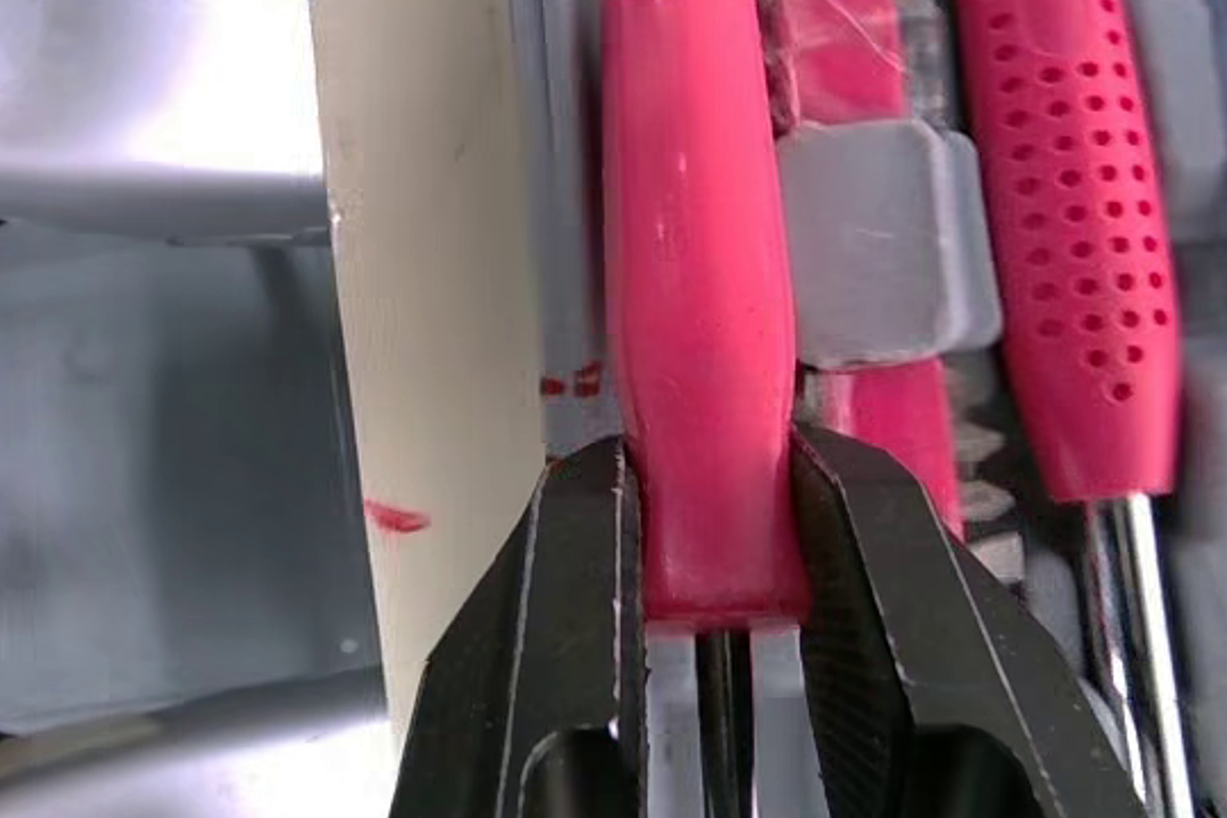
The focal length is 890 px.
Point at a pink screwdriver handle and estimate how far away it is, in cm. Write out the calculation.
Position in the image: (1059, 117)
Opposite edges: (987, 187), (1156, 161)
Apparent size = √((1156 − 987)² + (187 − 161)²) = 171 px
Actual size ≈ 2.1 cm
Distance = focal length × actual size ÷ apparent size = 890 × 2.1 ÷ 171 = 10.9 cm
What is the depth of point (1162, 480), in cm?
10.7
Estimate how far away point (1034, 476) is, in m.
0.11
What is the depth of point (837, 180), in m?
0.11
